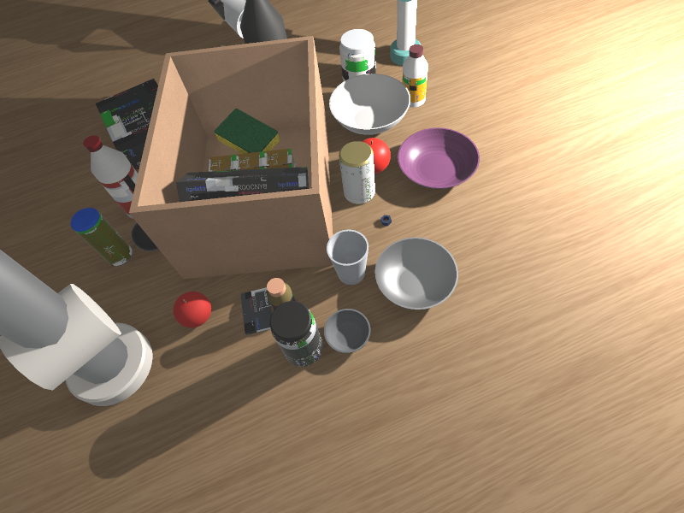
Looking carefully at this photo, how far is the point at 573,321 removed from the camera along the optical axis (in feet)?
2.580

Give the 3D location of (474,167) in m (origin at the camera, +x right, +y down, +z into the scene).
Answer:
(0.272, -0.184, 0.941)

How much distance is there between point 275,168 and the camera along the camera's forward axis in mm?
913

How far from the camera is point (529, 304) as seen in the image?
809 millimetres

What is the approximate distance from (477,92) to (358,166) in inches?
17.39

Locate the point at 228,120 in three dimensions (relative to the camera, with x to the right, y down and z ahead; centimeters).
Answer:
(-24.0, -28.7, 96.8)

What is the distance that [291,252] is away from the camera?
0.840m

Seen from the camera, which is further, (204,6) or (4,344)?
(204,6)

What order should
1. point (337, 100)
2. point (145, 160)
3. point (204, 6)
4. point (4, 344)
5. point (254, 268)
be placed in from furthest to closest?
1. point (204, 6)
2. point (337, 100)
3. point (254, 268)
4. point (145, 160)
5. point (4, 344)

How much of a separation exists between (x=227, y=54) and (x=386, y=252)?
0.511 m

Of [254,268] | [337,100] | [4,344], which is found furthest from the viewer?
[337,100]

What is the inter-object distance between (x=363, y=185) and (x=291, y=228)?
0.205 metres

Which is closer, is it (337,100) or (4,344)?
(4,344)

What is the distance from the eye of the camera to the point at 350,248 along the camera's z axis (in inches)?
33.49

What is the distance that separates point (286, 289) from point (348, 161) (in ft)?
0.883

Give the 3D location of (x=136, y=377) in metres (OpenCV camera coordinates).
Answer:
(-0.348, 0.205, 0.773)

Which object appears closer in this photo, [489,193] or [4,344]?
[4,344]

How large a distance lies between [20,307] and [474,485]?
67.0 centimetres

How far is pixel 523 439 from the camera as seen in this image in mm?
698

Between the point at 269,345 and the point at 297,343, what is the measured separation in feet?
0.451

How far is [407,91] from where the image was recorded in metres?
1.038

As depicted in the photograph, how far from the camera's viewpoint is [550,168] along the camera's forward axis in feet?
3.150

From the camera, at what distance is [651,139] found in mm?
974
